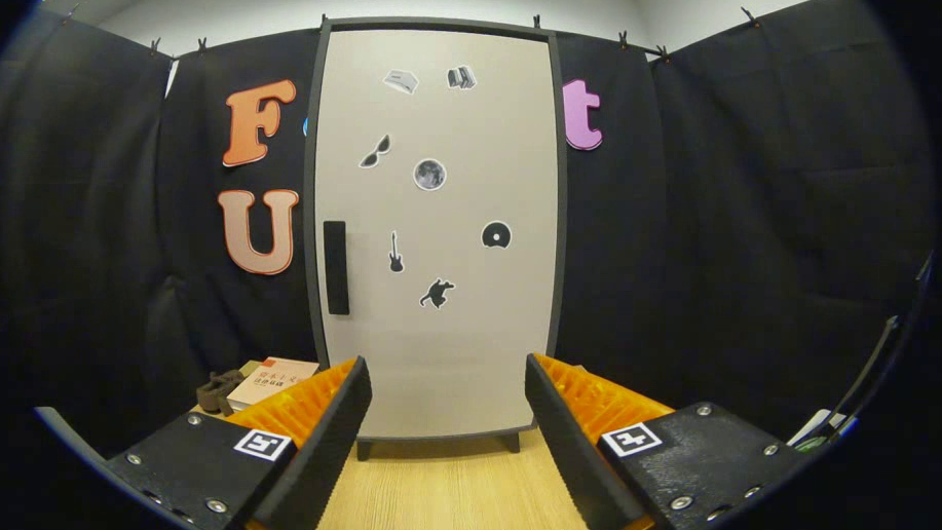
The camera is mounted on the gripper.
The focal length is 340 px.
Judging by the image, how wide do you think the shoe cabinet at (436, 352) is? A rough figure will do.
32 cm.
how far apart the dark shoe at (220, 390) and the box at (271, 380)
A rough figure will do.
16 cm.
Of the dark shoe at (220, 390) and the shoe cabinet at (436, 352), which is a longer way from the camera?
The dark shoe.
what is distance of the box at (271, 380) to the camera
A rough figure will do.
62 cm.
